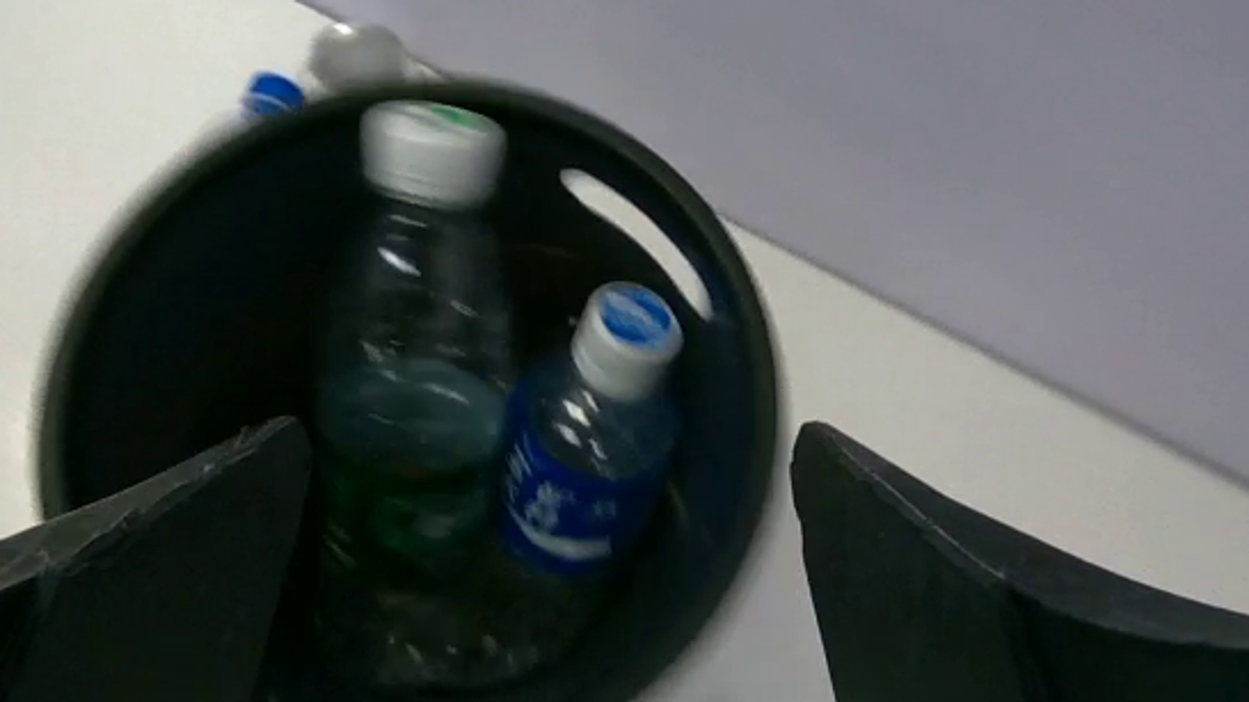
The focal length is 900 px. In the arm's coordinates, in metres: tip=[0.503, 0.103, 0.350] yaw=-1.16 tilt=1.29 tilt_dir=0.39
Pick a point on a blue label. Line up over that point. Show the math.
Blue label: pixel (568, 517)
Going straight down, the gripper lands at: (535, 590)
Gap right in the picture: about 0.011 m
Gap up in the picture: about 0.023 m
Picture right, in the arm's axes = (cos(yaw), sin(yaw)) = (cos(-1.16), sin(-1.16)) = (0.399, -0.917)
Picture up, in the arm's axes = (-sin(yaw), cos(yaw)) = (0.917, 0.399)
Move = gap right * picture right + gap up * picture up = 0.011 * (0.399, -0.917) + 0.023 * (0.917, 0.399) = (0.025, -0.001) m
Goal = tip + move = (0.503, 0.103) + (0.025, -0.001) = (0.528, 0.102) m
Length of the move = sqrt(0.025^2 + (-0.001)^2) = 0.025 m
Lined up before the move (within 0.02 m)? 0.025 >= 0.02, so no
